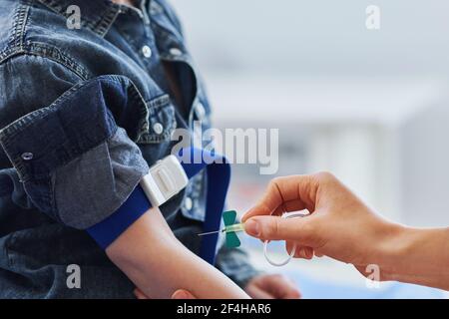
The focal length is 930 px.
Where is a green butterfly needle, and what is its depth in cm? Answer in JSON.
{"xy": [229, 229], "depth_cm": 78.8}
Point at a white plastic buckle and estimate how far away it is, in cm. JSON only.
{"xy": [164, 180], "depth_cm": 77.9}
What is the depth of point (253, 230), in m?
0.75
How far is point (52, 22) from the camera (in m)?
0.80
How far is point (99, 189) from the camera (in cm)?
73.1
